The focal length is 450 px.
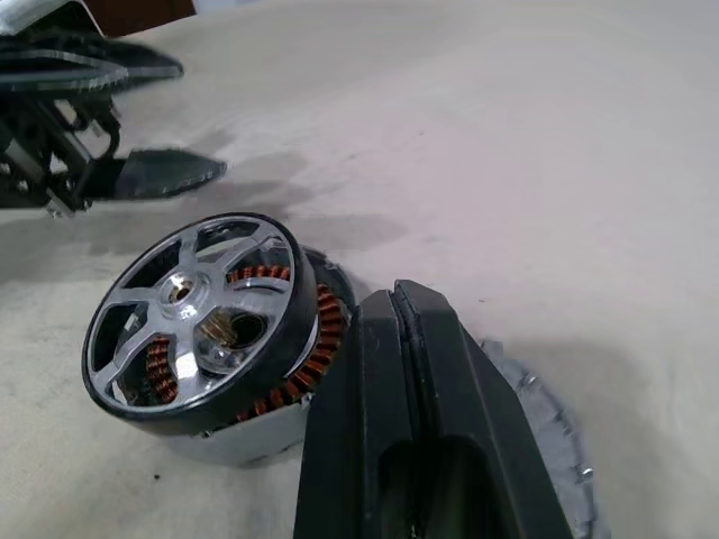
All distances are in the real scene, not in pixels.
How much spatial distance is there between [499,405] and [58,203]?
227 mm

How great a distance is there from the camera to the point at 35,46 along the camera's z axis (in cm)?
17.4

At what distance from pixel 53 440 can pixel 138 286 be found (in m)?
0.076

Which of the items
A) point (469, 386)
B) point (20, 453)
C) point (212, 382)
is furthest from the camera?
point (20, 453)

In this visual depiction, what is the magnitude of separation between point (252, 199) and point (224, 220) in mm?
110

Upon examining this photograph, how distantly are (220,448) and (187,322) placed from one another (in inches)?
1.64

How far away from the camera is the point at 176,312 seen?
0.469ft

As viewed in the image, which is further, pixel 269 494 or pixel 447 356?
pixel 269 494

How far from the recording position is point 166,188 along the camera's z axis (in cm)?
21.0

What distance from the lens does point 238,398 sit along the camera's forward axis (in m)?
0.128

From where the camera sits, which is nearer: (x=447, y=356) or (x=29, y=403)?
(x=447, y=356)

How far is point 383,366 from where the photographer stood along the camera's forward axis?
0.217ft

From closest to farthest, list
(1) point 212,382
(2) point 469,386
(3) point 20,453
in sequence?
(2) point 469,386 < (1) point 212,382 < (3) point 20,453

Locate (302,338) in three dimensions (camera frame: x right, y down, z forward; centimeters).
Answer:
(-1.5, 2.2, 13.8)

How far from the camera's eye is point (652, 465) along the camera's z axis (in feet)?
0.454

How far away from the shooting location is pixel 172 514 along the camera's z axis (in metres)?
0.151

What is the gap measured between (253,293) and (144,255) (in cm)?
5.4

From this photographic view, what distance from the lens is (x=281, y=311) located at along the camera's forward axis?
0.135 metres

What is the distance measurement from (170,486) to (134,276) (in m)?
0.077

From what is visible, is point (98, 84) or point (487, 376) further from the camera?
point (98, 84)

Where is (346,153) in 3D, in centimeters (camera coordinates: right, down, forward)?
(-0.4, -7.5, 29.2)

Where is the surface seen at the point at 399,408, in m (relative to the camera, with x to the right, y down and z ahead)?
(0.006, 0.019, 0.060)

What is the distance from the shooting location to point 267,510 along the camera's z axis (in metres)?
0.148
